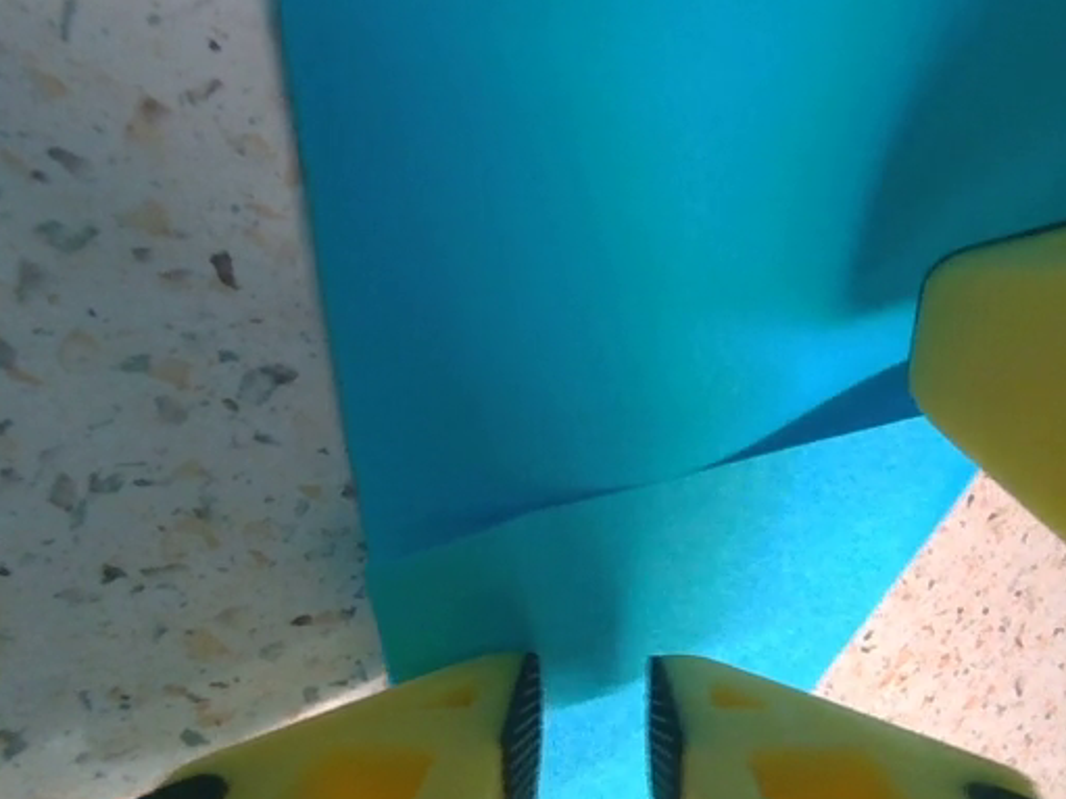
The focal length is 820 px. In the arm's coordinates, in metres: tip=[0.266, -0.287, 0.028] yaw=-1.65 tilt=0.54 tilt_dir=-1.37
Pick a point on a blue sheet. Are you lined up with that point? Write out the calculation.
Blue sheet: pixel (645, 155)
Going straight down, the gripper lands at: (535, 625)
Offset right in the picture ≈ 0.014 m
Offset up in the picture ≈ 0.058 m
Picture right, in the arm's axes = (cos(yaw), sin(yaw)) = (cos(-1.65), sin(-1.65)) = (-0.079, -0.997)
Picture up, in the arm's axes = (-sin(yaw), cos(yaw)) = (0.997, -0.079)
Move = offset right * picture right + offset up * picture up = 0.014 * (-0.079, -0.997) + 0.058 * (0.997, -0.079) = (0.057, -0.019) m
Target = tip + move = (0.266, -0.287) + (0.057, -0.019) = (0.323, -0.306) m
Length of the move = sqrt(0.057^2 + (-0.019)^2) = 0.060 m
Lined up (within 0.02 m)? 0.060 >= 0.02, so no
